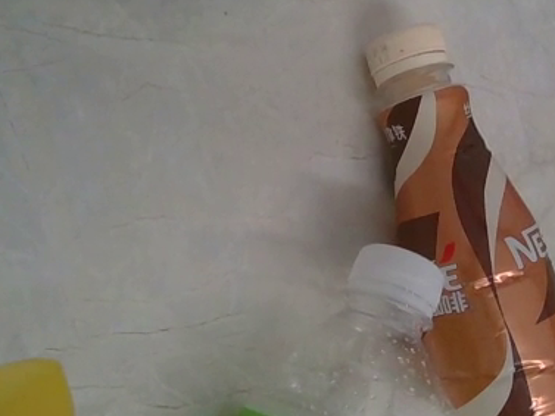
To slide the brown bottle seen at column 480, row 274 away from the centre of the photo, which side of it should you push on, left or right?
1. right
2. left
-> 2
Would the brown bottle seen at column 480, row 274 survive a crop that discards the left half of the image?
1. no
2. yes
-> 2
